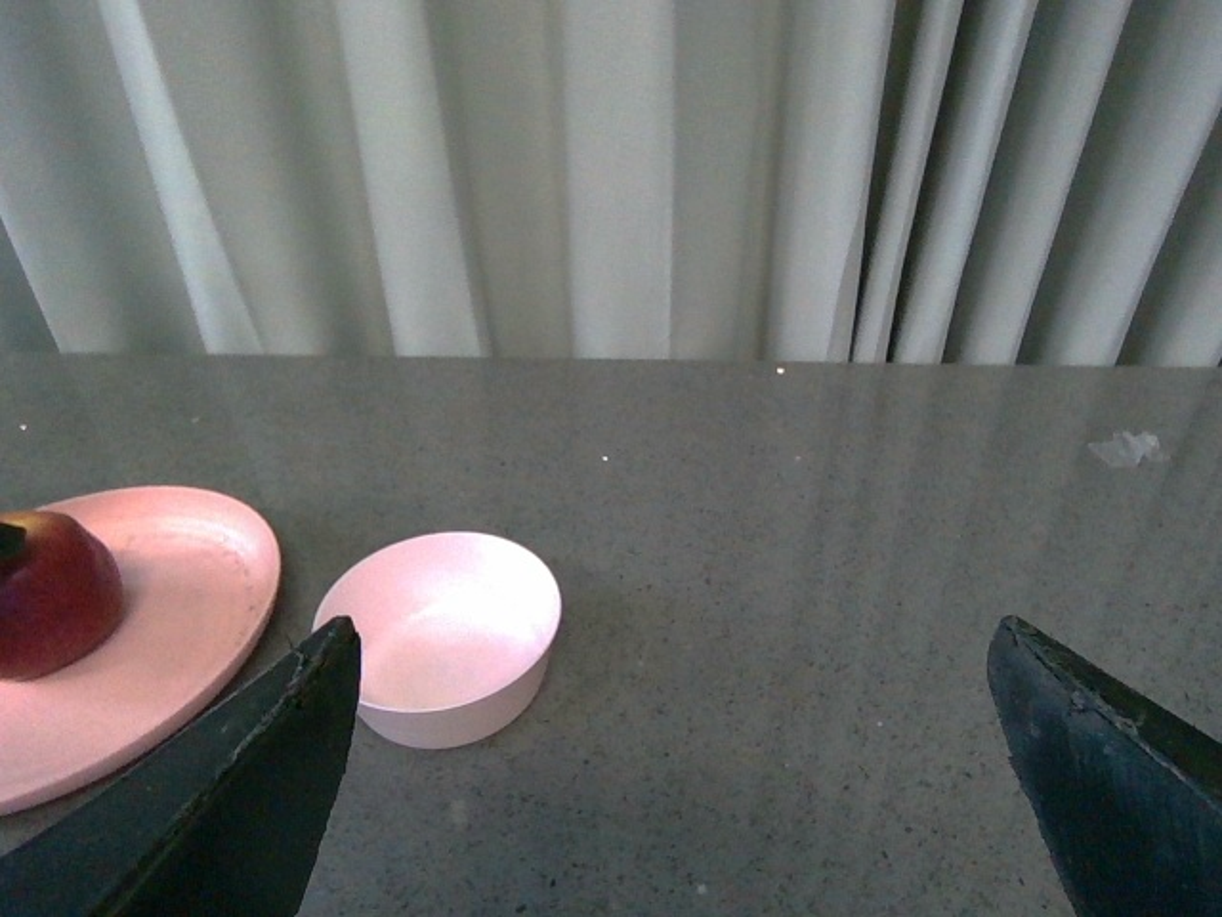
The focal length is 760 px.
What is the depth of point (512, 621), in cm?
43.1
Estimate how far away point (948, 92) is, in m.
0.582
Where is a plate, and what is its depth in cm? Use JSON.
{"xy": [197, 554], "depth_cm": 48.5}
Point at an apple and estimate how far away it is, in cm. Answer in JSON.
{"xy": [62, 587], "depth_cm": 38.9}
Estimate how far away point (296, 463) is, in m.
0.586
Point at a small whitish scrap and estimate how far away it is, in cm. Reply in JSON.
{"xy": [1127, 447], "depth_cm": 60.0}
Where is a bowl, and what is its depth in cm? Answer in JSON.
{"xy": [451, 610], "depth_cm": 44.2}
